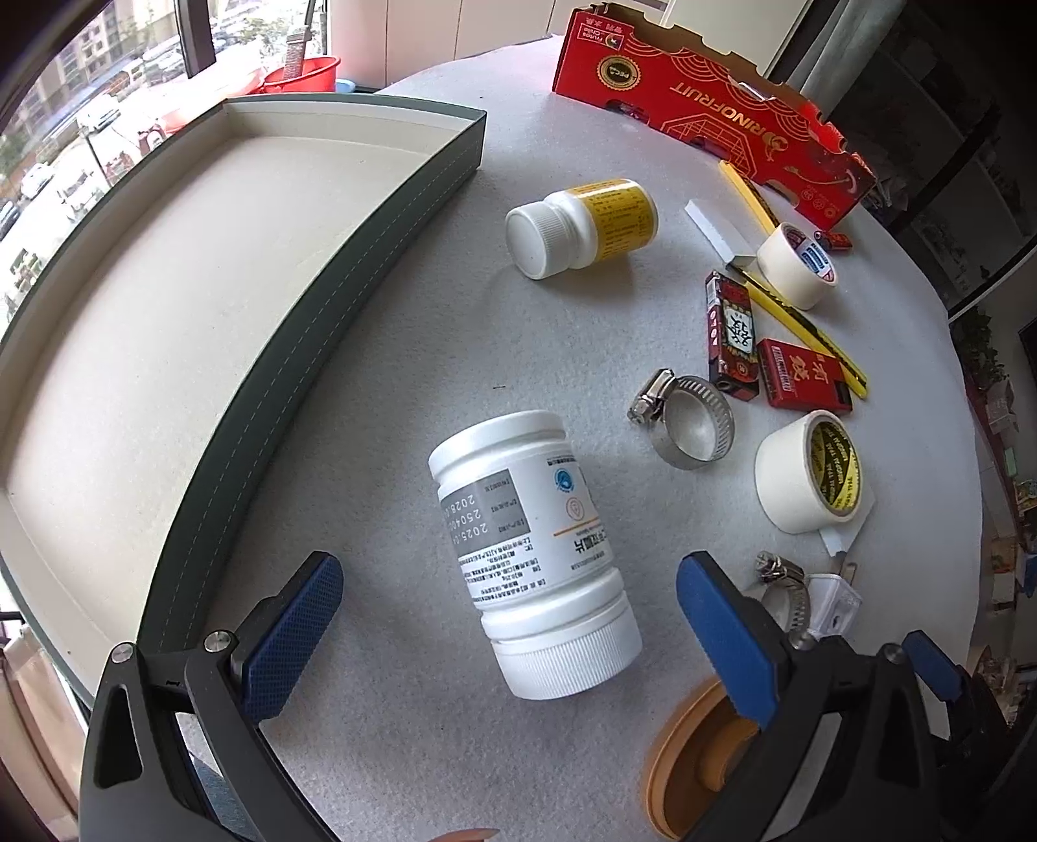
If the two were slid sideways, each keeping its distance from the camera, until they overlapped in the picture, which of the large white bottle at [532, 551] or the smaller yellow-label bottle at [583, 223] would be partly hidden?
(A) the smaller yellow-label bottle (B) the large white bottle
(A) the smaller yellow-label bottle
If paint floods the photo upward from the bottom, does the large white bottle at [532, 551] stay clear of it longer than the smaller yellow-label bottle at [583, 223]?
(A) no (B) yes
(A) no
